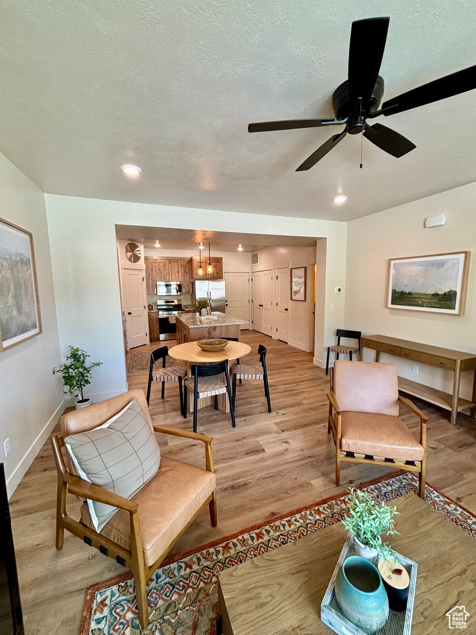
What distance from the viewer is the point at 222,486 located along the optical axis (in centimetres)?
200

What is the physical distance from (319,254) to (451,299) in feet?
7.50

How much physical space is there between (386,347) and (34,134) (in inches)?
172

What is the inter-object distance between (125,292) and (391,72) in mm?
5900

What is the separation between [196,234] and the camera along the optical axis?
3.96 meters

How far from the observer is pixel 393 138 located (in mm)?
1470

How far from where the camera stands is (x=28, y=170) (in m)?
2.40

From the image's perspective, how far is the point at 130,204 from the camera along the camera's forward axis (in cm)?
337

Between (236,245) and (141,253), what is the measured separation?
2.57m

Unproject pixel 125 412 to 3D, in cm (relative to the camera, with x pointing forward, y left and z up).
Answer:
(151, 67, -57)

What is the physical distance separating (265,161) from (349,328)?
138 inches

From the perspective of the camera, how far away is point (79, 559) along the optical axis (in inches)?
58.2

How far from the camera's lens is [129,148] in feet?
6.66

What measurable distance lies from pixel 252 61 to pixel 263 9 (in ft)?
0.77

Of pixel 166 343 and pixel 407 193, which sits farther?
pixel 166 343

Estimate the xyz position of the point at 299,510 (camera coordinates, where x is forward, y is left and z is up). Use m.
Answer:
(1.75, -0.43, -1.34)

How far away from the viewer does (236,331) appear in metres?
4.36

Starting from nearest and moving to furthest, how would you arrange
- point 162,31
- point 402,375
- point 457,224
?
1. point 162,31
2. point 457,224
3. point 402,375

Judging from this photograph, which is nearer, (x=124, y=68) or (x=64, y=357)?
(x=124, y=68)

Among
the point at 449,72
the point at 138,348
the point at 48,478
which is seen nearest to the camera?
the point at 449,72

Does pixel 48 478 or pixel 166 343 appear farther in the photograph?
pixel 166 343

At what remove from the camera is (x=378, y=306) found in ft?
13.6

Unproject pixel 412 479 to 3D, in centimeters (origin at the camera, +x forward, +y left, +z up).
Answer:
(205, -143, -132)
